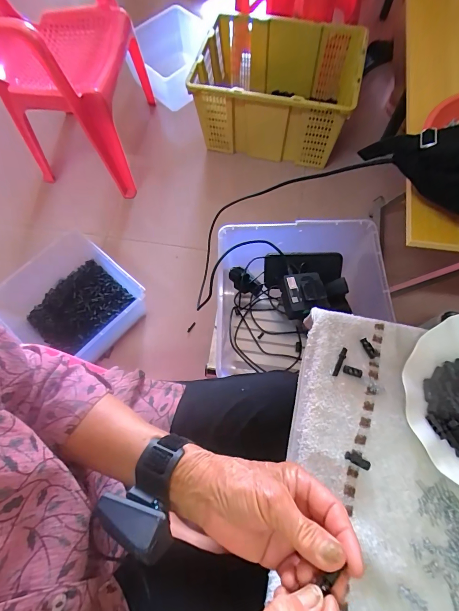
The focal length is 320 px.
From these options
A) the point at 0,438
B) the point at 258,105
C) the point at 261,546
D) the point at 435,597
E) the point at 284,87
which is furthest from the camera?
the point at 284,87

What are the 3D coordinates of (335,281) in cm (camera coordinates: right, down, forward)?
(22.4, -5.1, 67.6)

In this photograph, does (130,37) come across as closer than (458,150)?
No

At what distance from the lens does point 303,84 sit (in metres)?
1.212

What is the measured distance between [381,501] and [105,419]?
28.8cm

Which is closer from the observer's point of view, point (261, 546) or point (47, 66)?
point (261, 546)

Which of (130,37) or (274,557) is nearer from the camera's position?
(274,557)

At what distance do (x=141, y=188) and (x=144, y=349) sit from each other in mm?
757

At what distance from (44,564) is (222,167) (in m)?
1.217

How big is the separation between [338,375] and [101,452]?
26.1 cm

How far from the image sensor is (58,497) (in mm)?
283

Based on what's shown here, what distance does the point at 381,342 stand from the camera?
0.378 m

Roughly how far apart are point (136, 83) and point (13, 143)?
0.551 metres

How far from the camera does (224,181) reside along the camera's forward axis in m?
1.278

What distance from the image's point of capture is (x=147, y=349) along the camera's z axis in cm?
92.3

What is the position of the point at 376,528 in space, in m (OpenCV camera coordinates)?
(0.144, 0.219, 0.314)

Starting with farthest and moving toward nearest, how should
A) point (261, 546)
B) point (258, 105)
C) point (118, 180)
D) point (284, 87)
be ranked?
point (284, 87), point (118, 180), point (258, 105), point (261, 546)

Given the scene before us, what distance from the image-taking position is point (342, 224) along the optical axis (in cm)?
62.8

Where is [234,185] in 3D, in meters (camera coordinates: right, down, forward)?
(0.020, -0.476, 1.274)

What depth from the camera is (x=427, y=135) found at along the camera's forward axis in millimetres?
338

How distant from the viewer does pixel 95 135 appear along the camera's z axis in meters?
0.908

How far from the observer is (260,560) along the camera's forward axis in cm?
26.6

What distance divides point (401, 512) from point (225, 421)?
0.674 ft
